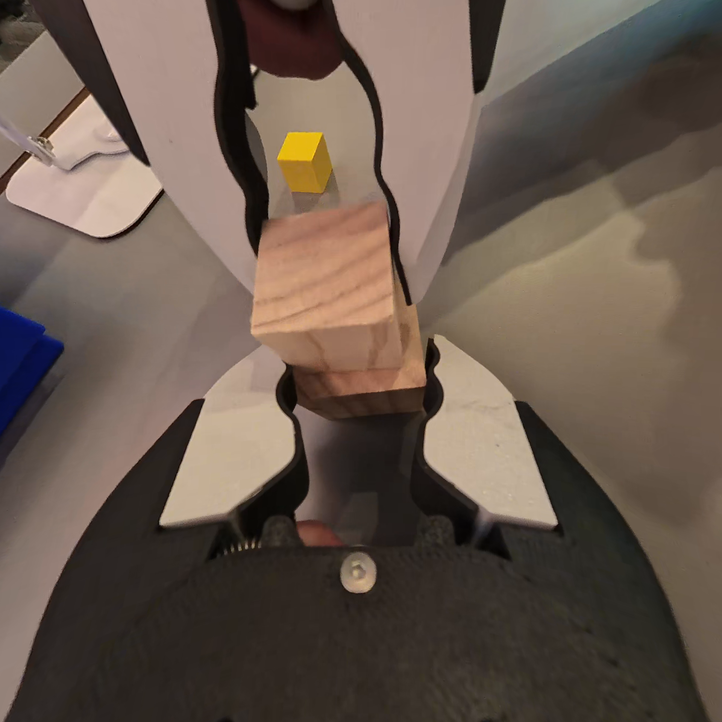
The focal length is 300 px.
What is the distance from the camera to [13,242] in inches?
9.97

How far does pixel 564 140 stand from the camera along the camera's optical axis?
0.194 metres

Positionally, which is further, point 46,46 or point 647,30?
point 46,46

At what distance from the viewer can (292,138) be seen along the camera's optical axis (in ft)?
0.656

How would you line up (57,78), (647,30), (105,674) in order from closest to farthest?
(105,674)
(647,30)
(57,78)

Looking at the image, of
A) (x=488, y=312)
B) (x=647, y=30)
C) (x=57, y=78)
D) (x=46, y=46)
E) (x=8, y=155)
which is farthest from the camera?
(x=46, y=46)

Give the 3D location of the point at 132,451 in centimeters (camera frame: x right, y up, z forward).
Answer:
(-13.0, -5.2, 17.3)

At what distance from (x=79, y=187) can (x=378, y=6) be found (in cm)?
32.1

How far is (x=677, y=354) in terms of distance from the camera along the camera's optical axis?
0.142m

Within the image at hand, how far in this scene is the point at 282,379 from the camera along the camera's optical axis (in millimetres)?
97

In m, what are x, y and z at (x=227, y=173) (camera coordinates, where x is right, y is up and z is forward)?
(-0.035, 0.049, 0.079)

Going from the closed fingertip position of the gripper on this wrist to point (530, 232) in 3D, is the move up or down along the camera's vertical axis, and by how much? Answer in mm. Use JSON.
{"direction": "up", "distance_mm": 64}

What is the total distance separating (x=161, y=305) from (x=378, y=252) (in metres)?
0.187

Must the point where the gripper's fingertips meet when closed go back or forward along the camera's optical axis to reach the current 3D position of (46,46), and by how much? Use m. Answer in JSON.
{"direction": "forward", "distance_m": 0.223}

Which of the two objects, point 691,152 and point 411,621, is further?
point 691,152

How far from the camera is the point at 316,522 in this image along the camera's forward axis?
0.144 meters

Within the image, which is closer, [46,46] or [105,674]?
[105,674]

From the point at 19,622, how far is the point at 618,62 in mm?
485

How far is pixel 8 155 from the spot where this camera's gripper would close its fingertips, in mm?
430

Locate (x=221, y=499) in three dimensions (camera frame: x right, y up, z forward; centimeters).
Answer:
(-2.9, -2.9, 6.3)

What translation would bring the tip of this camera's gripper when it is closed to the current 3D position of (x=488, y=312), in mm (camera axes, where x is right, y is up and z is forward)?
(69, 16, 22)

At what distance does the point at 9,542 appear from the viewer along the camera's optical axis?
16.7cm

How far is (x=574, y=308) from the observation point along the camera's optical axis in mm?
158

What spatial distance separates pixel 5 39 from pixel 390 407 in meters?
4.424

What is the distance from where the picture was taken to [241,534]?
0.208 feet

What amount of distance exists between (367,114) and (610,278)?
0.678ft

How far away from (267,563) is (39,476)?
0.218m
